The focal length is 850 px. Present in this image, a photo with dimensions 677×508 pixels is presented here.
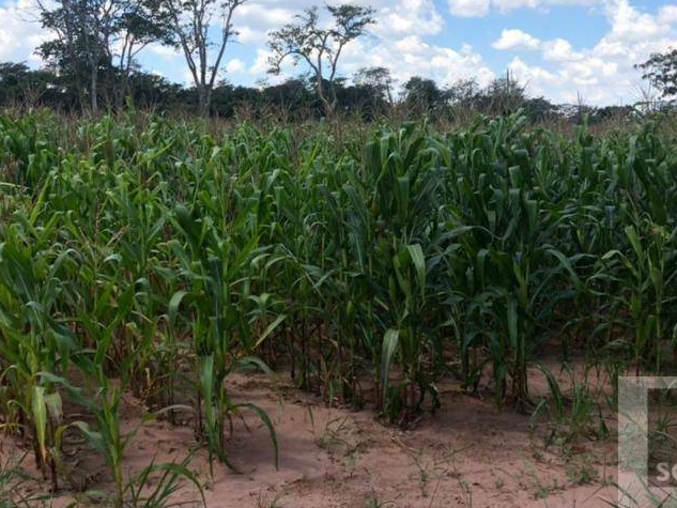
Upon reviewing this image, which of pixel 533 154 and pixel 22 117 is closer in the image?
pixel 533 154

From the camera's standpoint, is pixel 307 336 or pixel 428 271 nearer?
pixel 428 271

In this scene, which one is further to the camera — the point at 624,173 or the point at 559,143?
the point at 559,143

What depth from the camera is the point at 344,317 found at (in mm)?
3691

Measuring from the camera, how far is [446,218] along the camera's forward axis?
390 cm

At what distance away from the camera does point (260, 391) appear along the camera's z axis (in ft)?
13.3

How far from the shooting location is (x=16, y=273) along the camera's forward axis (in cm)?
305

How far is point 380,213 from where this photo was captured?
12.0 ft

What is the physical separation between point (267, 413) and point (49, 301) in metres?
1.18

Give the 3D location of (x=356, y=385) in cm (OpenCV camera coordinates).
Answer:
(8, 59, 387)

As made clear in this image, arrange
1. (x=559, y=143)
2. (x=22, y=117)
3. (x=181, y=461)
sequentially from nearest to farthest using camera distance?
1. (x=181, y=461)
2. (x=559, y=143)
3. (x=22, y=117)

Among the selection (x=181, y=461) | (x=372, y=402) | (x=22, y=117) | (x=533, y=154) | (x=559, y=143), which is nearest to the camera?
(x=181, y=461)

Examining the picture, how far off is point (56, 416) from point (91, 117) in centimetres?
673

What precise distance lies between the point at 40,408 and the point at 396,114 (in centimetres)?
317

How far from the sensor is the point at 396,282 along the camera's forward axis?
3583 millimetres

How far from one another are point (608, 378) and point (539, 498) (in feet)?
4.27

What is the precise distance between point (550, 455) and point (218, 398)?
4.35 ft

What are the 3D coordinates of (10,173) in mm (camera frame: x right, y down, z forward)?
(-1817, -444, 4665)

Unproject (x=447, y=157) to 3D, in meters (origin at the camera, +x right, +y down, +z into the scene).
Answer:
(0.51, -0.45, 3.99)

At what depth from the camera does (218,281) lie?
3.15 metres

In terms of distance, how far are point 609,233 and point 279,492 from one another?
234 centimetres

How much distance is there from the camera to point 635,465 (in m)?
3.29

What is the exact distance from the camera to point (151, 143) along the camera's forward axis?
614 centimetres
